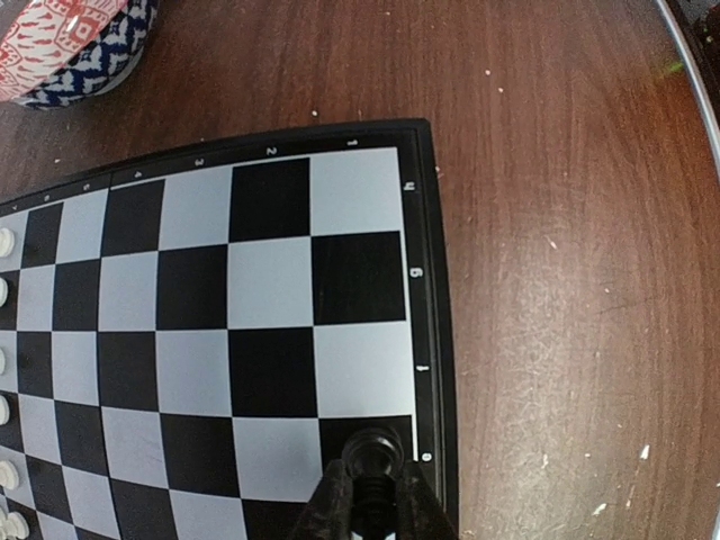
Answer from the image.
(1) How far left or right should I steer the arm to line up with the patterned bowl at (x=108, y=56)? Tell me briefly.
Solution: I'd say 125 mm to the left.
(2) Operator check: the board at (x=226, y=306) left or right of TCP? Tell me briefly.
Solution: Left, as far as I can tell.
(3) Along the approach direction, how far must the gripper still advance to reach the patterned bowl at (x=108, y=56)? Tell me briefly.
Solution: Roughly 95 mm.
(4) How far ahead of your fingertips is the board at (x=226, y=306), counting only the way the gripper faces? Tell me briefly.
Solution: Still 50 mm.
(5) wrist view, how much up or down to line the jaws with the board at (x=226, y=306)? Tell me briefly.
Solution: Roughly 25 mm up.
